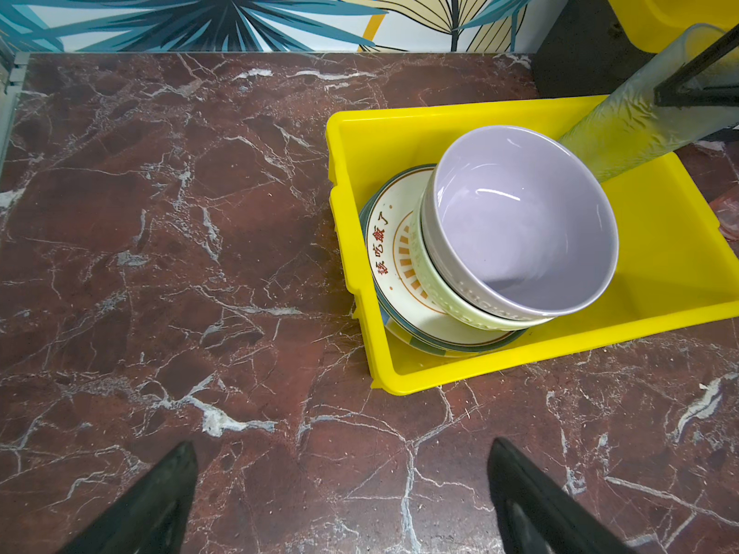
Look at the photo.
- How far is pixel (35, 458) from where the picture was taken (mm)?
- around 240 mm
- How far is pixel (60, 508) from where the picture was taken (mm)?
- around 233 mm
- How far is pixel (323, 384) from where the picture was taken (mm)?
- around 307 mm
